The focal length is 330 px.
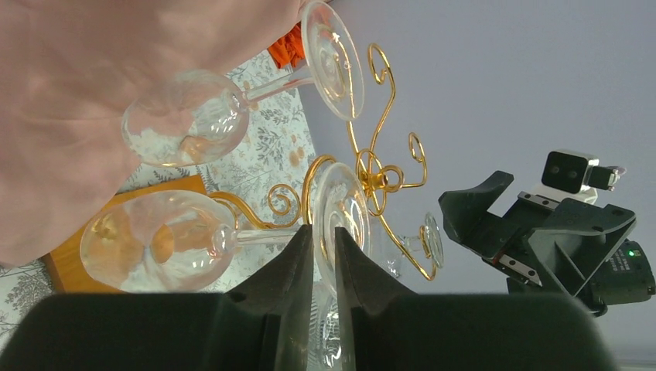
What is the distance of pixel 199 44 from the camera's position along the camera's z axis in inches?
10.67

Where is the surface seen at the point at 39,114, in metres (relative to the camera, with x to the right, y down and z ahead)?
(-0.275, -0.071, 0.310)

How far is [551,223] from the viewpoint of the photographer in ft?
0.976

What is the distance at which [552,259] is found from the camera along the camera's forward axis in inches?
10.86

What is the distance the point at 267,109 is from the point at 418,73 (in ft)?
1.237

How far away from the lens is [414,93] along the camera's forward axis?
0.820 m

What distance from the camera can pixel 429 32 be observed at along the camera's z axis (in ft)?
2.551

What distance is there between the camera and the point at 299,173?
789mm

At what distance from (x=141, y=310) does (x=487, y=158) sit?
851mm

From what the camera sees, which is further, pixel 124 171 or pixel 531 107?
pixel 531 107

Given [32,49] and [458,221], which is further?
[458,221]

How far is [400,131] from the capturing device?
0.853 meters

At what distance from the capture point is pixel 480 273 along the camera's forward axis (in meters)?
0.833

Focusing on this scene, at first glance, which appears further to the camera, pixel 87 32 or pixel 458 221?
pixel 458 221

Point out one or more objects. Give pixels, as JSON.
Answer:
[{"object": "wine glass", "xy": [147, 247]}]

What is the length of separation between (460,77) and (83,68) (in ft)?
2.386

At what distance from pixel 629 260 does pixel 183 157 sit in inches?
17.34

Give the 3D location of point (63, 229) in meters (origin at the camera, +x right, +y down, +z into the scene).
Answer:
(-0.255, 0.039, 0.315)
